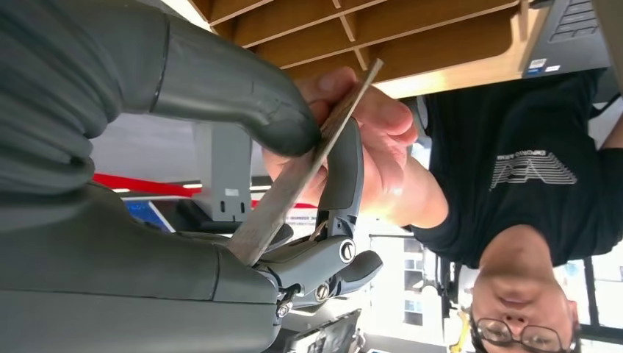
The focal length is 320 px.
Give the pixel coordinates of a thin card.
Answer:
[308, 169]

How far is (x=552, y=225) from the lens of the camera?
61.3cm

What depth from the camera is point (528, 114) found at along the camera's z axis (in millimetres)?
676

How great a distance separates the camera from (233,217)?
4.567 ft

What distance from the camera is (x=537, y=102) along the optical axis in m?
0.67
